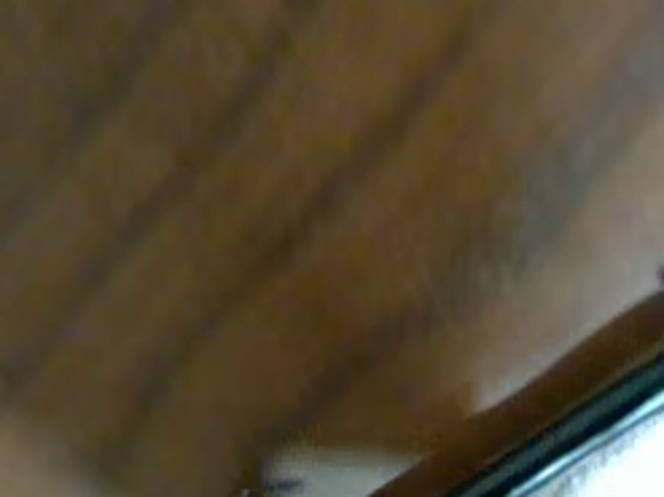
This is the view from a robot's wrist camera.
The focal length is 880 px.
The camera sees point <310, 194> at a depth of 0.084 metres.
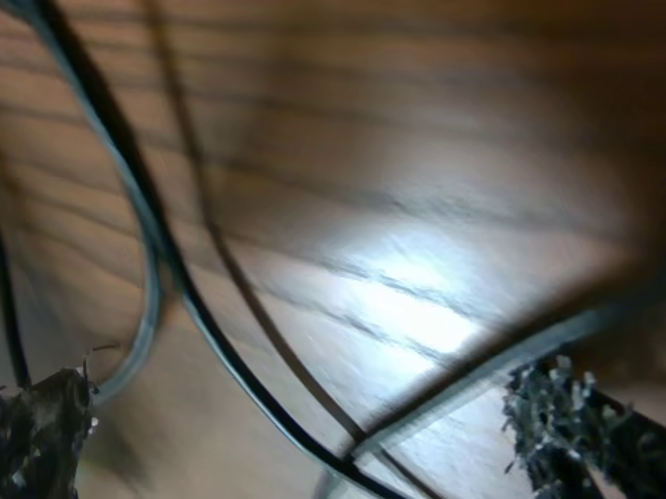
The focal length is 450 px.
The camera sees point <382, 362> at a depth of 0.111 metres.
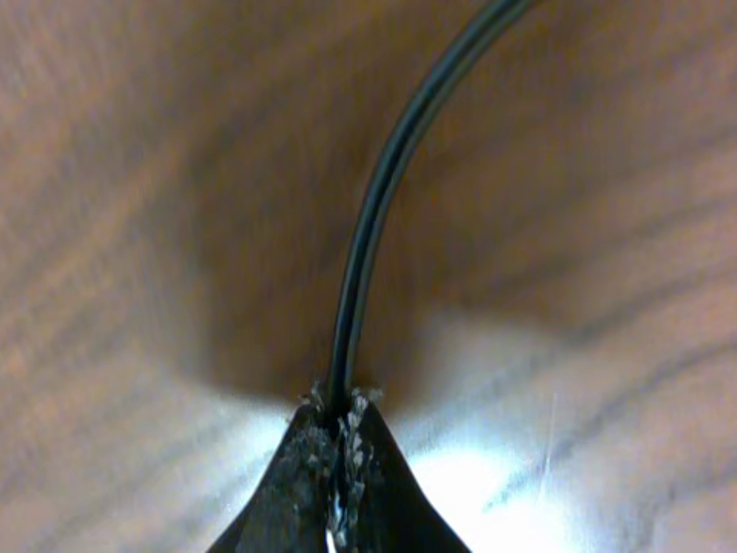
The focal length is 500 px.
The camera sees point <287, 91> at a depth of 0.085 metres.
